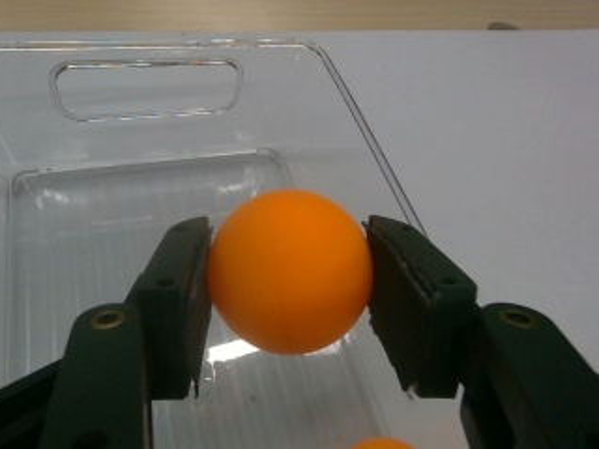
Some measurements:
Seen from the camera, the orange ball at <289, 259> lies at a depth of 76 mm.
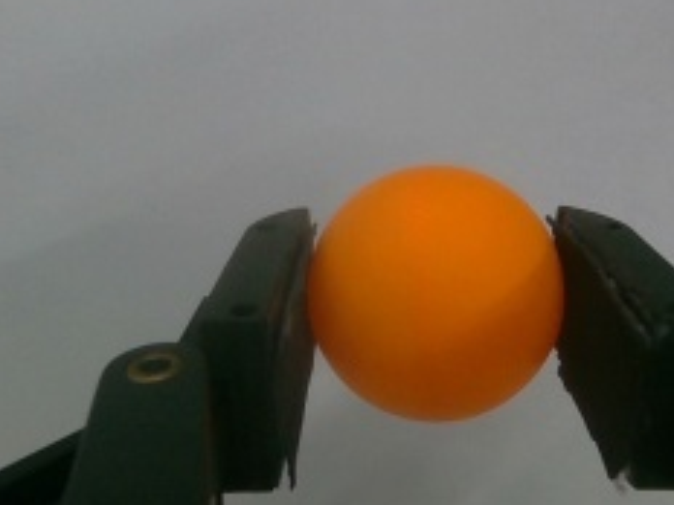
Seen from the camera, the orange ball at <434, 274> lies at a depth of 75 mm.
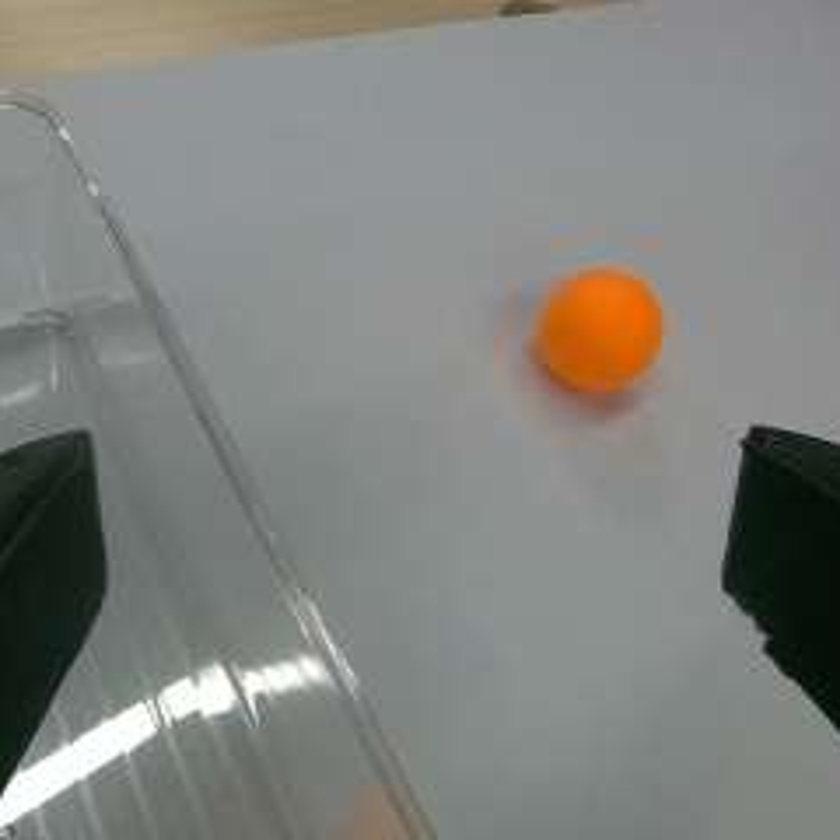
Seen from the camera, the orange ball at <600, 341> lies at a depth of 239 mm.
